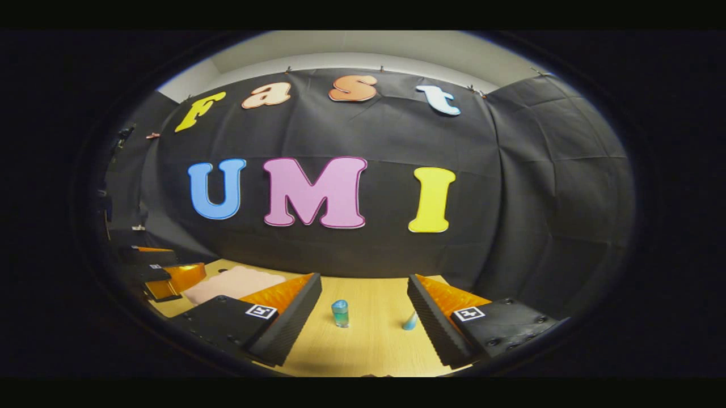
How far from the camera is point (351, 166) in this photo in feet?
2.026

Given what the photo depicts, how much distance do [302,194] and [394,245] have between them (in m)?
0.401

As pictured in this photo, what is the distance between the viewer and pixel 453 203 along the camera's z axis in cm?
65.2

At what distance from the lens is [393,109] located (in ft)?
2.037

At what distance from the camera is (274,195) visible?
61.6cm

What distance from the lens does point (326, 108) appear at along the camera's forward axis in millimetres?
611

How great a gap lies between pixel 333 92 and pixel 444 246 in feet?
2.900

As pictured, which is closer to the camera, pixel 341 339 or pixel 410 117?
pixel 341 339

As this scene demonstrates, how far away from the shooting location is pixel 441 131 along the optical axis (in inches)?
24.95

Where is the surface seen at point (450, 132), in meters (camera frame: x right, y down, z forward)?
(0.366, -0.362, 0.636)

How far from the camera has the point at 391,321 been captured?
435 mm

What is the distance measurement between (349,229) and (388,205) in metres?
0.172

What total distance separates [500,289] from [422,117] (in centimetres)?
92.7

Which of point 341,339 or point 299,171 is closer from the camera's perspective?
point 341,339

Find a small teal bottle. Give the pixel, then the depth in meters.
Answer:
(340, 312), 0.375 meters

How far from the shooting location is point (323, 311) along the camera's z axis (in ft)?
1.593

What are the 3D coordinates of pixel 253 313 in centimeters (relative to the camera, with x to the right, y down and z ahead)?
(-5.8, 6.2, 6.6)
